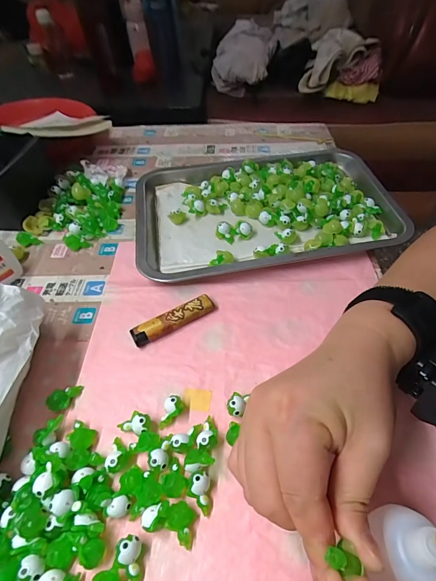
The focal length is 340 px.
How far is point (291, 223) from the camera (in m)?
0.405
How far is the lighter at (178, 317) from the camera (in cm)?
32.1
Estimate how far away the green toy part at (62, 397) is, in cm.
27.1
